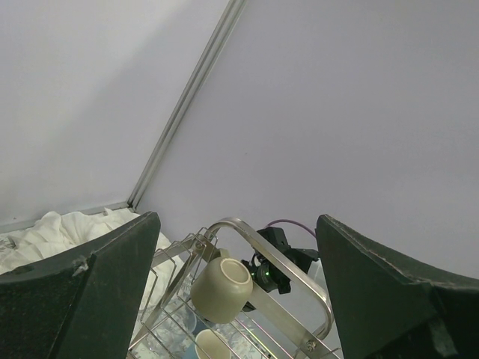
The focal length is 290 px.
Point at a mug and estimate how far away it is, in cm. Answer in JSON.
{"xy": [221, 289], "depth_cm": 31.6}
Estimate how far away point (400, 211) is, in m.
0.652
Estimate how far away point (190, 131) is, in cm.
89.4
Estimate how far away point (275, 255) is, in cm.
36.0
